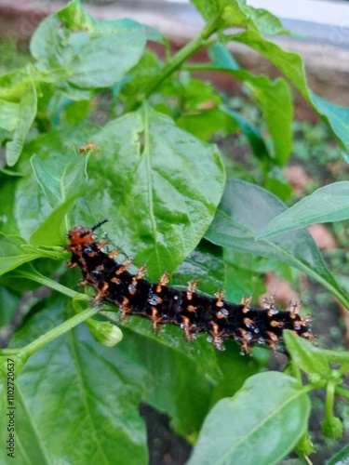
Q1. If you stretched a string from the broad green leaf at pixel [154, 187] straight to the black caterpillar at pixel [178, 301], how long would it be? [inches] Number only.
A1. 0.8

Q2. I'd like the real length of the black caterpillar, please. [inches] Number only.
A2. 1.7

Q3. For a two-finger grasp, how wide is the broad green leaf at pixel [154, 187]? [inches] Number only.
A3. 1.1

